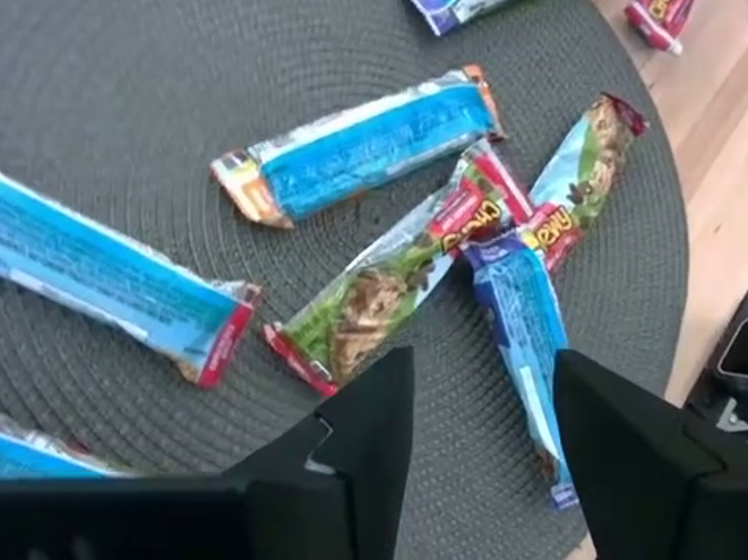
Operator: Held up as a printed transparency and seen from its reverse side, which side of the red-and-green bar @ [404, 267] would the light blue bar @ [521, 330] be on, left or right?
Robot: left
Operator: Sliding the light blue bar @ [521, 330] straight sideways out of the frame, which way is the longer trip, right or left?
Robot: left
